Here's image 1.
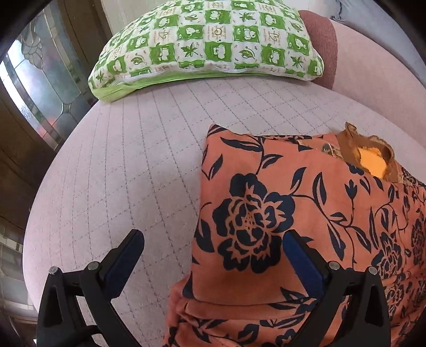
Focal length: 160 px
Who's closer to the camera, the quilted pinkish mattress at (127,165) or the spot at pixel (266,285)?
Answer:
The spot at pixel (266,285)
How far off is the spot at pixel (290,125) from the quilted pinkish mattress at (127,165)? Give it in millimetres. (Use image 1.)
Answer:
About 240 mm
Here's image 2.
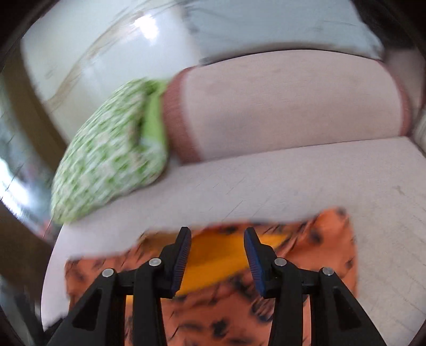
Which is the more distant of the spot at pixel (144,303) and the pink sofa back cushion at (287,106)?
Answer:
The pink sofa back cushion at (287,106)
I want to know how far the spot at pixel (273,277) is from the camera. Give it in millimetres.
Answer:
About 67 mm
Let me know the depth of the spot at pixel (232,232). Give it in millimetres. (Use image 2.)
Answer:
About 218 mm
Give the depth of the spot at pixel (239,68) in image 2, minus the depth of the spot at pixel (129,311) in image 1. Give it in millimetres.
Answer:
194 mm
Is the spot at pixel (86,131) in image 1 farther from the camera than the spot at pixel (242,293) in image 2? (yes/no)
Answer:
Yes
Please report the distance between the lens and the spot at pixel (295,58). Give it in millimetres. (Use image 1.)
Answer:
About 216 mm
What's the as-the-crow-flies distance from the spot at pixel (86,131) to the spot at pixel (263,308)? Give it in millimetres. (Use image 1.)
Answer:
About 427 mm
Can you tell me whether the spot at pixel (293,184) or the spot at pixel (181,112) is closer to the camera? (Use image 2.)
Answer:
The spot at pixel (293,184)
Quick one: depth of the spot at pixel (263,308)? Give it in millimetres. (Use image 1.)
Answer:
About 94 mm
